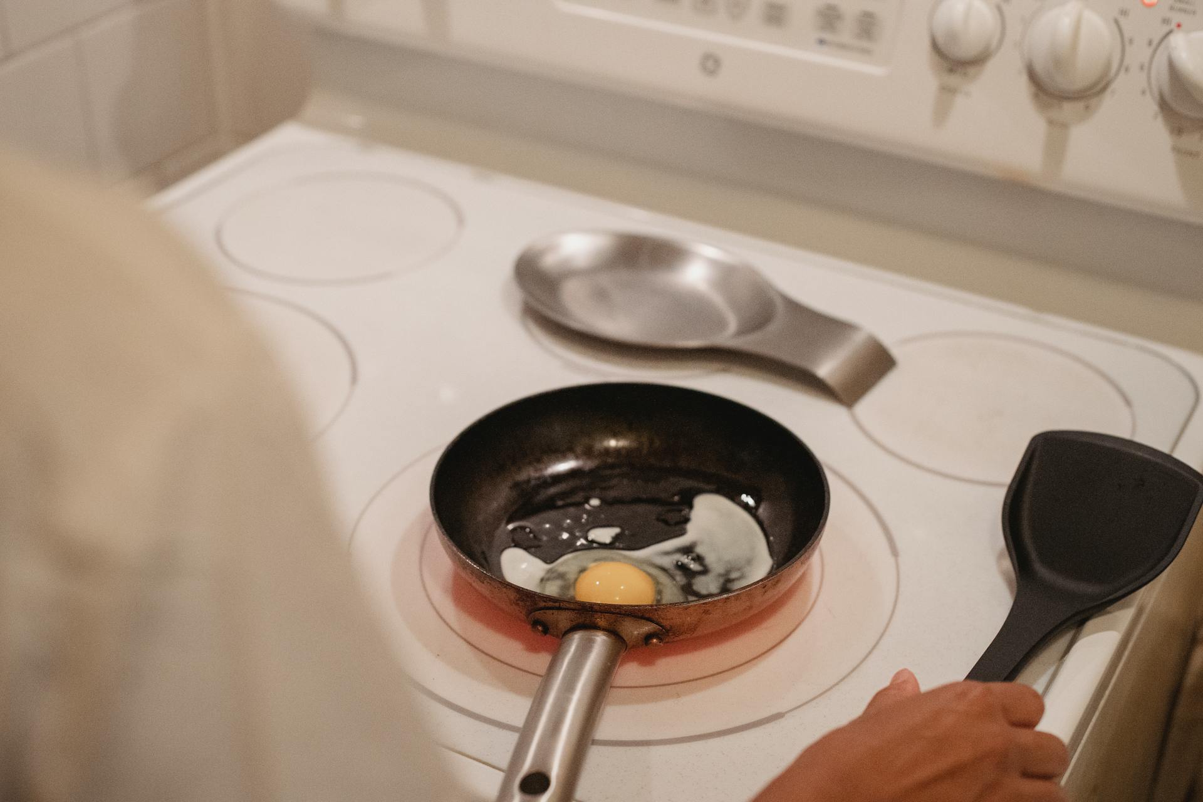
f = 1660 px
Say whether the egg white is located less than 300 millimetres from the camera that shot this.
no
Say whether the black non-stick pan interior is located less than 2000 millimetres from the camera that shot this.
yes
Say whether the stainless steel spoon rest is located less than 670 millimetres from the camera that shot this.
no
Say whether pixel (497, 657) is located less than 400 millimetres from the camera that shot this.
no
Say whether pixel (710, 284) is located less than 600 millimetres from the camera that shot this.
no
